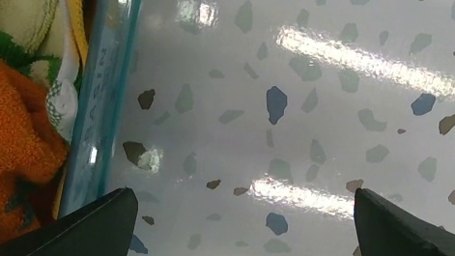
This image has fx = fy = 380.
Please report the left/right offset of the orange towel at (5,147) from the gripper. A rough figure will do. left: 8 cm
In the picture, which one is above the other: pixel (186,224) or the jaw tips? the jaw tips
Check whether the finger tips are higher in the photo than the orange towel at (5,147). no
